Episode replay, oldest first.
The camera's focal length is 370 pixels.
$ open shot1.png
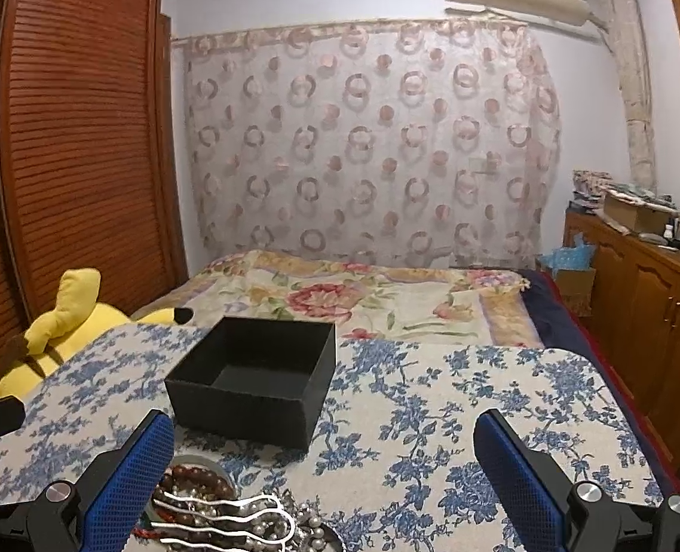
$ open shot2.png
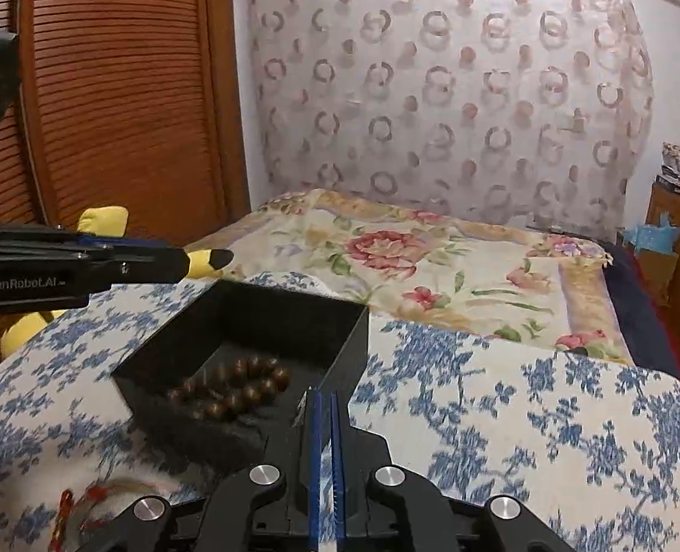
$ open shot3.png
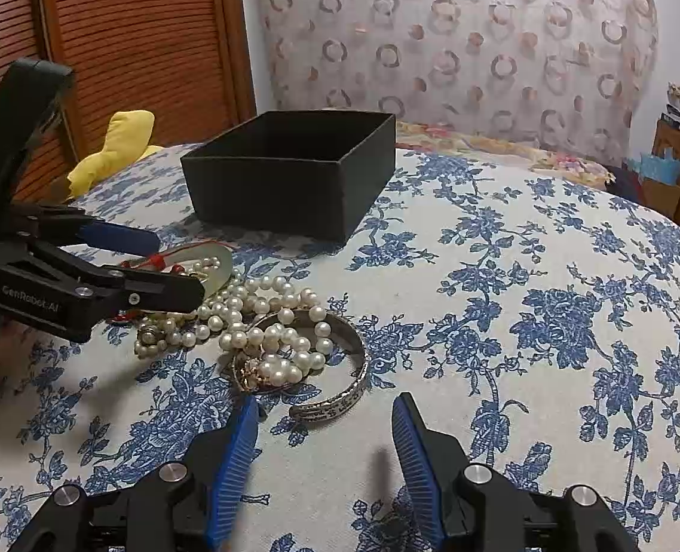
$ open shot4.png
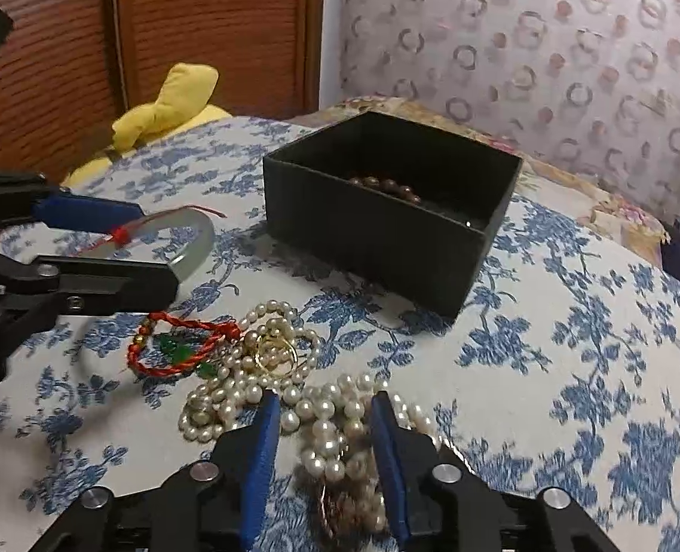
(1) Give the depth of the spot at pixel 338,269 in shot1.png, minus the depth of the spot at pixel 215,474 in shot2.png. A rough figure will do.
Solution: 1.4 m
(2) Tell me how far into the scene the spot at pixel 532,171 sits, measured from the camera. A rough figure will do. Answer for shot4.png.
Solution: 1.1 m
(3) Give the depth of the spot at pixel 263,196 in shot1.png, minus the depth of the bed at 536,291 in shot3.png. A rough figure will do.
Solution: 2.1 m
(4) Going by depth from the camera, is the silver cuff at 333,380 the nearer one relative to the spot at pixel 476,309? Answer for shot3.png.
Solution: yes
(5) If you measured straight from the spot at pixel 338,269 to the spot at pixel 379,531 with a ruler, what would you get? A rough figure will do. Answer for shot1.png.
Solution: 1.4 m
